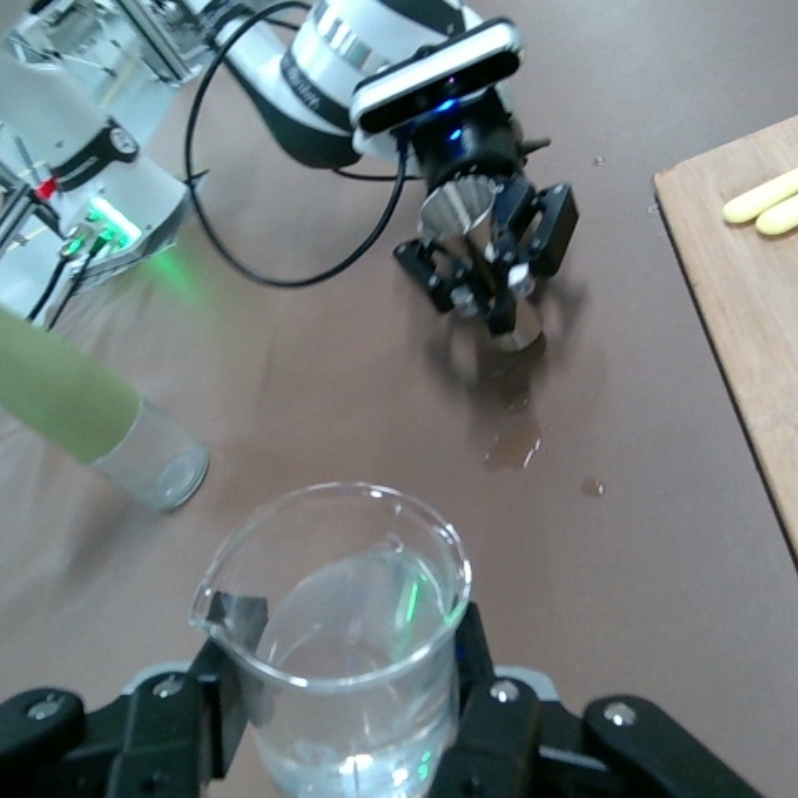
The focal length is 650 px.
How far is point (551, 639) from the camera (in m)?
0.333
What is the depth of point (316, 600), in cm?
16.4
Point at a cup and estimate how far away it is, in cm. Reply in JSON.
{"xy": [356, 569], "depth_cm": 17.8}
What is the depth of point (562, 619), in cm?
33.6
